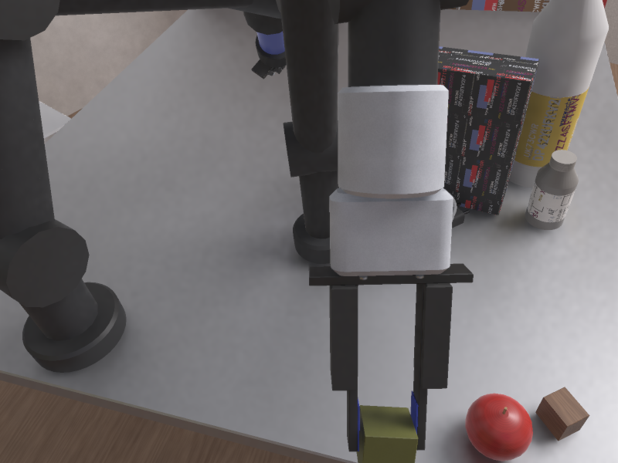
Query: depth of the cube located at [386, 435]
Answer in centimetres.
Result: About 33.0 cm from the camera.
Query: Which is farther out, the block located at [561, 413] or the bottle located at [552, 191]?
Result: It's the bottle.
Query: Give the depth of pixel [96, 270] relative to the camera. Answer in centimetres.
Result: 72.9 cm.
Query: Looking at this photo, what's the depth of pixel [400, 102] in centimetres?
Result: It's about 26.2 cm away.
